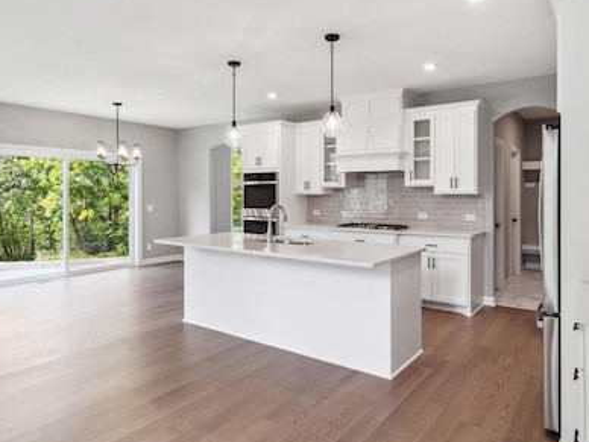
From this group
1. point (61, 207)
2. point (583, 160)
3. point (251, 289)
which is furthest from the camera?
point (61, 207)

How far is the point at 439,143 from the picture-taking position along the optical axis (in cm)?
498

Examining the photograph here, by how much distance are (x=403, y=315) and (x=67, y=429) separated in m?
2.30

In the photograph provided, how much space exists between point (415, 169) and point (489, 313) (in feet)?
6.26

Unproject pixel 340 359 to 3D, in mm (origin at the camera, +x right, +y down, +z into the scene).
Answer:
(377, 1089, 3389)

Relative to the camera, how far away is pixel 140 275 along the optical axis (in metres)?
7.24

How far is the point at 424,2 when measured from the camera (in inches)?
112

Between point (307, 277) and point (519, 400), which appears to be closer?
point (519, 400)

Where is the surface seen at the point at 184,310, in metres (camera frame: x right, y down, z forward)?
(-1.19, 0.98, 4.78)

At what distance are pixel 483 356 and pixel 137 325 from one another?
331 cm

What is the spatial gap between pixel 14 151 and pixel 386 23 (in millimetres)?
5942

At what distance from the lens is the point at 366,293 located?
3.22m

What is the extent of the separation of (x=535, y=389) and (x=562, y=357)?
2.43 feet

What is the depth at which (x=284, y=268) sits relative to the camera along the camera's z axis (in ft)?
12.2

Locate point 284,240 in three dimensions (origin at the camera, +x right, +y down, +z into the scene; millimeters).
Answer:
(-84, 187, 4176)

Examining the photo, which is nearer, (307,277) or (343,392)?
(343,392)

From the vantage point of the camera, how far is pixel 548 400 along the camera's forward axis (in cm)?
236

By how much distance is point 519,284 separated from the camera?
624 centimetres

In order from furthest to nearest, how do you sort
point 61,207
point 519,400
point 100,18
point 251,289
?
point 61,207
point 251,289
point 100,18
point 519,400

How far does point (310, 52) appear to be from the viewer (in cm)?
394

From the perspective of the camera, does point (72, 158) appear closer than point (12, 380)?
No

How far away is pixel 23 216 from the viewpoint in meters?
6.92

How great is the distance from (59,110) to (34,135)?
22.1 inches
